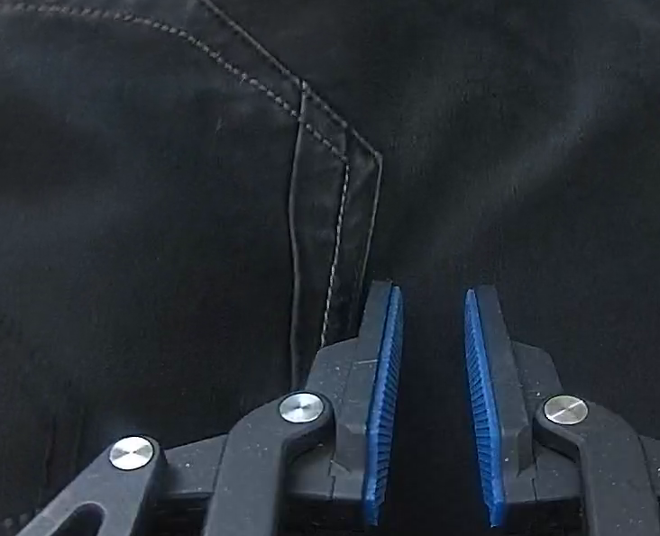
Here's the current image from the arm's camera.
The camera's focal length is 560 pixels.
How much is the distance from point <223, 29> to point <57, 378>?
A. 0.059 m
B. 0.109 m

B. 0.109 m

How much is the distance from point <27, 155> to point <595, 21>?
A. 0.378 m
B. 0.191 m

B. 0.191 m

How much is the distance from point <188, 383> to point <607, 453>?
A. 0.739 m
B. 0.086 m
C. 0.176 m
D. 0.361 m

B. 0.086 m

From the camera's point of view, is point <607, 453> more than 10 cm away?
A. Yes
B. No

B. No

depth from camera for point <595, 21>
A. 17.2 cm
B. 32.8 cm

A. 17.2 cm

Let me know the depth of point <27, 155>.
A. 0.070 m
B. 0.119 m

B. 0.119 m

